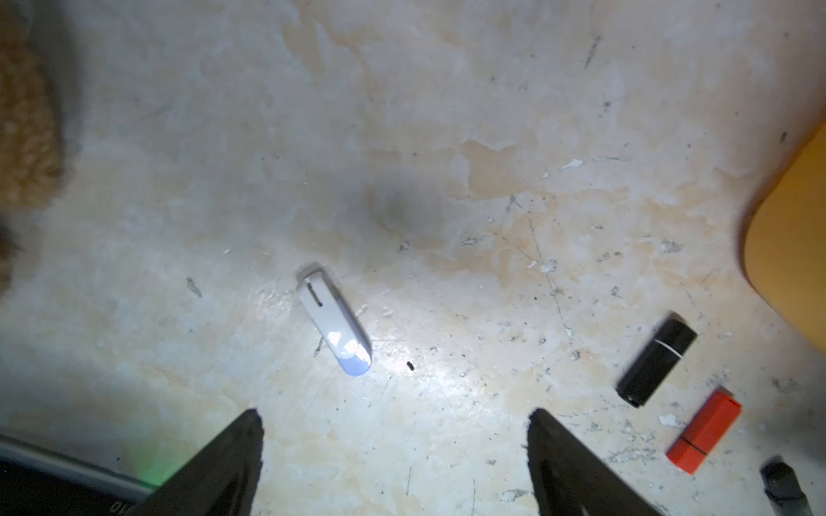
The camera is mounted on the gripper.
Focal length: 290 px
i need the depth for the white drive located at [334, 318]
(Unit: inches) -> about 6.1 in
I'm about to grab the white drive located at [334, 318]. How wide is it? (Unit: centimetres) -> about 1.9 cm
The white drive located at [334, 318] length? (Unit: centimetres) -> about 6.0 cm
